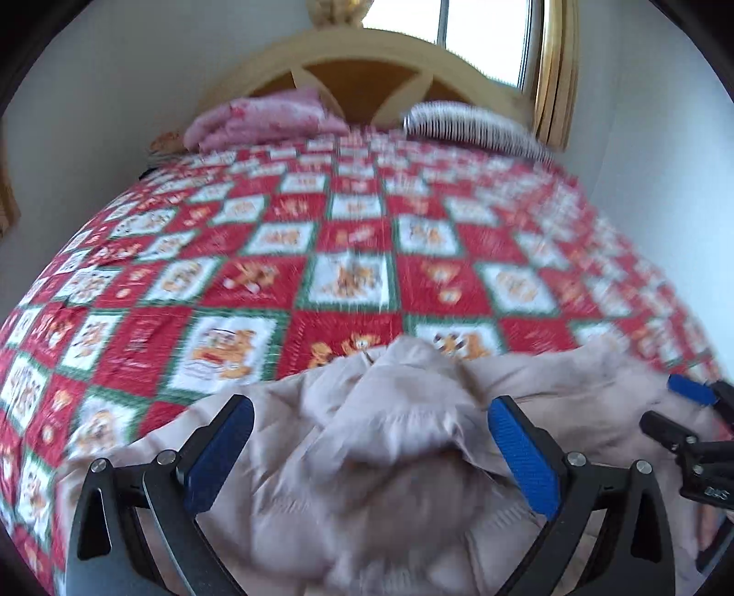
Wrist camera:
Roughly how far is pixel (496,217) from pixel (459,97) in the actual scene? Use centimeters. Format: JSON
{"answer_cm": 98.1}
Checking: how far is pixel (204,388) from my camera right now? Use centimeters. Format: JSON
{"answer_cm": 15.7}
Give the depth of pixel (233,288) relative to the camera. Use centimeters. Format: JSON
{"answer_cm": 22.7}
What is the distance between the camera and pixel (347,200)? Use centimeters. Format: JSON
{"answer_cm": 38.0}
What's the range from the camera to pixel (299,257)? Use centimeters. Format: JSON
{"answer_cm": 26.8}
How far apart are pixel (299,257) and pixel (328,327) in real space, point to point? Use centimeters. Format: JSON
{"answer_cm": 10.0}
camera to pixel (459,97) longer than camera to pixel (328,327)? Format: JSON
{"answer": true}
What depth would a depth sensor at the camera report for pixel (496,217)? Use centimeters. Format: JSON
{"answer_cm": 38.7}
